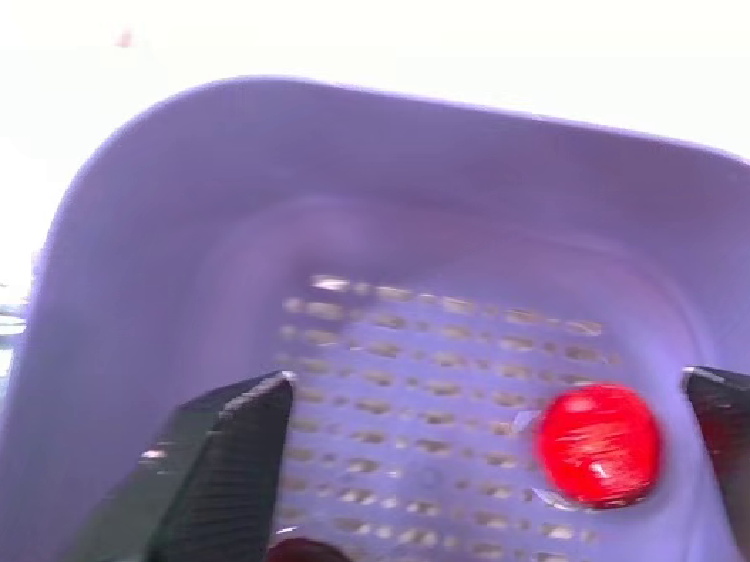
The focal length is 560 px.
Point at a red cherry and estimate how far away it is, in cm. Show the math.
Location: (598, 430)
Edge pixels: (599, 384), (599, 507)
Size in pixels = 507 - 384 = 123 px
Real size ~ 3.1 cm
Depth = focal length * real size / size in pixels = 560 * 3.1 / 123 = 14.1 cm
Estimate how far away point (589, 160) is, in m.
0.109
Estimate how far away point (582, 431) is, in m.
0.142
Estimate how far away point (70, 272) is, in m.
0.100
